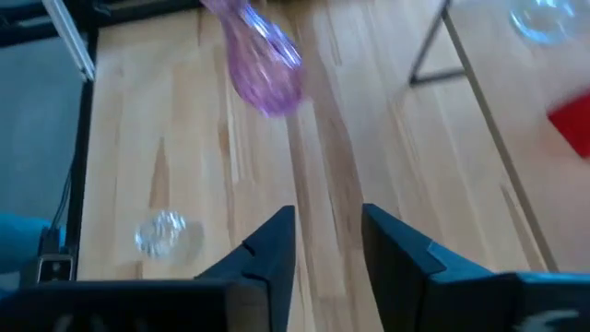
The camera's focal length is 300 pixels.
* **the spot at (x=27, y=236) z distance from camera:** 15.6 in
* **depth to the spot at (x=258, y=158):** 17.1 in
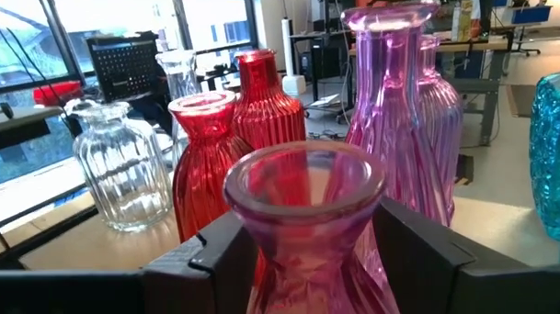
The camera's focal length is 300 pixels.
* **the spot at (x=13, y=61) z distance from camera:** 110.0 in
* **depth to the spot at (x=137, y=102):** 85.3 in
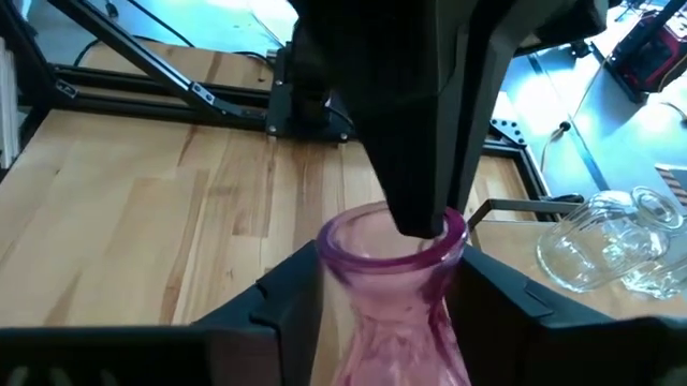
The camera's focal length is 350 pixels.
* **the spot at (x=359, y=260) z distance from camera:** 3.7 in
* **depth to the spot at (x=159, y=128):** 19.8 in
